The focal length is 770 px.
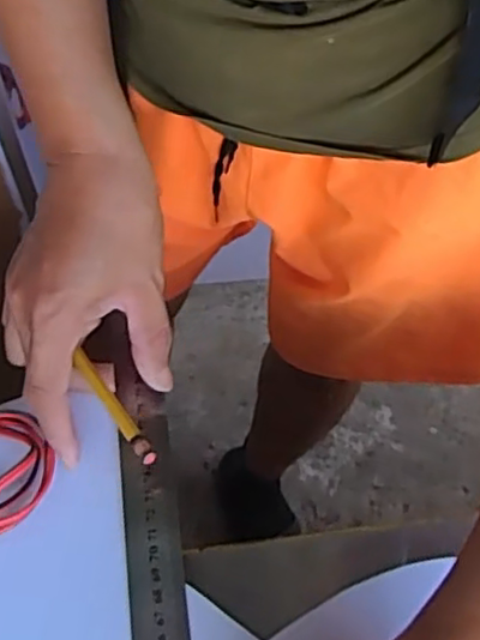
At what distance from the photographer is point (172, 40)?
46.5cm

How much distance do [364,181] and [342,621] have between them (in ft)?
0.873

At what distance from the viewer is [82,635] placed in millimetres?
378

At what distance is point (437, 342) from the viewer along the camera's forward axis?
0.670 metres

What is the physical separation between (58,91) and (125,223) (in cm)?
7.5

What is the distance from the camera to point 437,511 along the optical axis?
1207 mm

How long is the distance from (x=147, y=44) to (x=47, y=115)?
0.126 metres

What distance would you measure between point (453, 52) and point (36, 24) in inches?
8.75

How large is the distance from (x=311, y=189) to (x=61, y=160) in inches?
8.14

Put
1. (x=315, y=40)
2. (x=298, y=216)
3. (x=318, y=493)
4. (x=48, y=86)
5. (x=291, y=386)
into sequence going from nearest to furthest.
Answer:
(x=48, y=86) → (x=315, y=40) → (x=298, y=216) → (x=291, y=386) → (x=318, y=493)

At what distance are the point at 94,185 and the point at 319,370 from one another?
38.3 centimetres

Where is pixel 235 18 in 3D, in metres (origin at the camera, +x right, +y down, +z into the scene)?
(-0.002, -0.178, 0.439)

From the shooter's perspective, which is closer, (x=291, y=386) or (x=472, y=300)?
(x=472, y=300)

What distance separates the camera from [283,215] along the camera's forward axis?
1.847ft

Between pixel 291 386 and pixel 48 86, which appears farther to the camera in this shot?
pixel 291 386

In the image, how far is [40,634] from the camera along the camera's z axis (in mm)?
380

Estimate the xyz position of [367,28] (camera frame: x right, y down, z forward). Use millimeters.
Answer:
(71, -163, 420)

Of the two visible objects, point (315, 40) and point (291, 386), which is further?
point (291, 386)

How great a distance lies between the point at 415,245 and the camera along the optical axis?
53.9 cm

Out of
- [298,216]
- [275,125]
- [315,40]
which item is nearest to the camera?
[315,40]

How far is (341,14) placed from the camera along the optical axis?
41.7 centimetres

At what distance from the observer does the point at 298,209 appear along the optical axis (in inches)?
21.79

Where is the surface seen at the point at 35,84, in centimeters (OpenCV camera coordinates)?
(-10.5, -12.1, 37.9)
